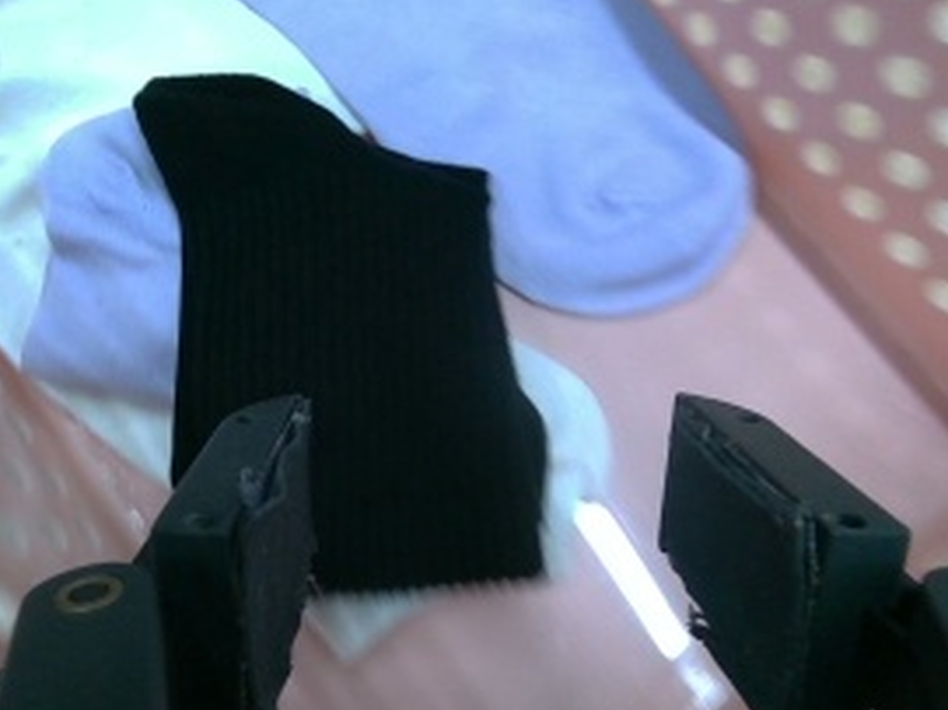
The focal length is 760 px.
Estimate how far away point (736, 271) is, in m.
0.20
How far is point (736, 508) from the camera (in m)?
0.08
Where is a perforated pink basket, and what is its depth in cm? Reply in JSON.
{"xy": [932, 316], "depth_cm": 18.5}
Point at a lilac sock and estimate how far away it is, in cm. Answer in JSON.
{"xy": [99, 337], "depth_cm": 18.2}
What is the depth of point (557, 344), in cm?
19.8
